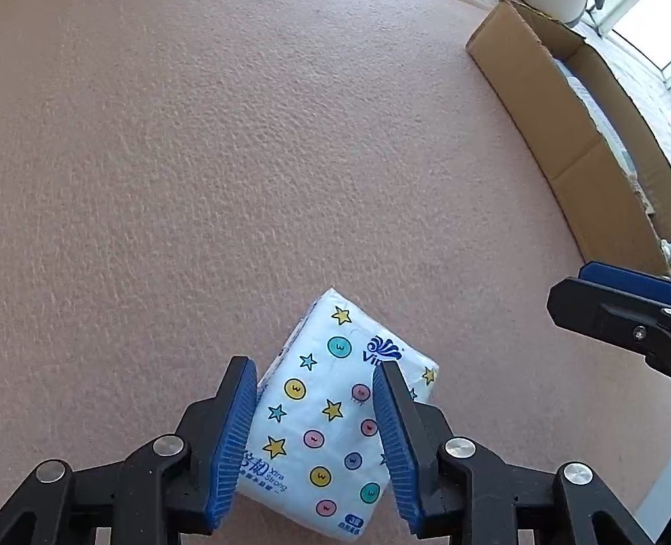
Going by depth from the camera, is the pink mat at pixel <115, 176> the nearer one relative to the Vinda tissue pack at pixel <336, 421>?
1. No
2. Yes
1
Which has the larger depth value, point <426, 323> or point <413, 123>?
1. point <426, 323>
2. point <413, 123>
2
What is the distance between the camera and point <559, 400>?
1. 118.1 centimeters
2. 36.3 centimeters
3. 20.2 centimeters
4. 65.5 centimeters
3
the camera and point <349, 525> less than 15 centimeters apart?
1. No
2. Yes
2
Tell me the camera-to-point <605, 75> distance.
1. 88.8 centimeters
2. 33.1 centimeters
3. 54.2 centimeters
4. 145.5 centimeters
2
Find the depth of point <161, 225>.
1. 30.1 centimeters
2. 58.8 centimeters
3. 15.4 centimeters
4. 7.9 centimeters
3
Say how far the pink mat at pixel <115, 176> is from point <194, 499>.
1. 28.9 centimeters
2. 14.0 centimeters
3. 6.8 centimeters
2
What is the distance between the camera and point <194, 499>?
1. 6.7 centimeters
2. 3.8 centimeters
1
